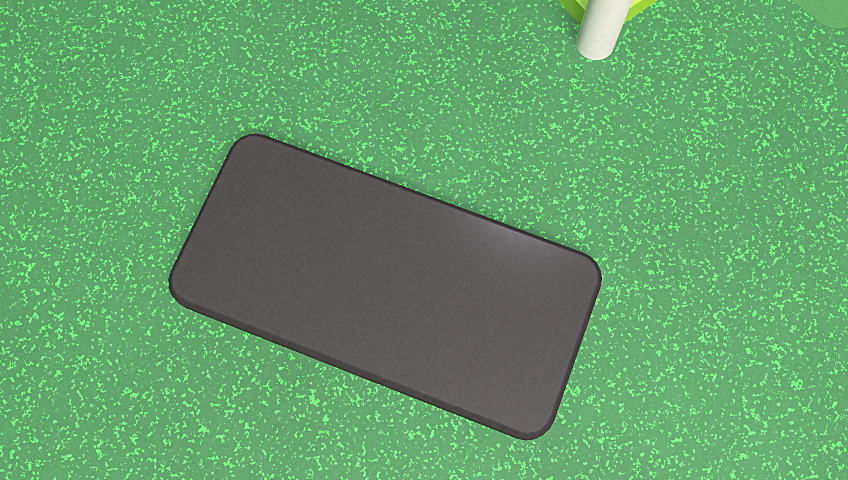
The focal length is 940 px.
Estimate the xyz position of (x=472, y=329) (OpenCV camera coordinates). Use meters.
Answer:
(0.017, 0.031, 0.326)

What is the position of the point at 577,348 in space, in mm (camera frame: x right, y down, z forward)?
(53, 37, 325)

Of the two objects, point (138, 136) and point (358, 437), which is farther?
point (138, 136)

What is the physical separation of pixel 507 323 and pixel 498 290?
12 mm

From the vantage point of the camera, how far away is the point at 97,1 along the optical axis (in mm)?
372

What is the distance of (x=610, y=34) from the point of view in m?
0.347

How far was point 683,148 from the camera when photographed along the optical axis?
0.354 m

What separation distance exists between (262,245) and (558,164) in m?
0.113

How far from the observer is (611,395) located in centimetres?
32.7

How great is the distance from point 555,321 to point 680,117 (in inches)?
3.80

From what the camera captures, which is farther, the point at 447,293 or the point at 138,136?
the point at 138,136

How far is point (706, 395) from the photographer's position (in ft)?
1.074

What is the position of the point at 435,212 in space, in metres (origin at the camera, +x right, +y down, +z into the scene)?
(0.004, -0.010, 0.338)

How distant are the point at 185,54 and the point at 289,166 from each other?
0.219 feet

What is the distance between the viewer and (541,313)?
0.327 metres

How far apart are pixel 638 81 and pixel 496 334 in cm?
11.6

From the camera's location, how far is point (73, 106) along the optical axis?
14.14 inches

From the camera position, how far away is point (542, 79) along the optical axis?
36.3 centimetres

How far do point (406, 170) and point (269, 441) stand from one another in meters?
0.110

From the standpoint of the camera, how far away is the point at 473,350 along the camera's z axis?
32.4 centimetres
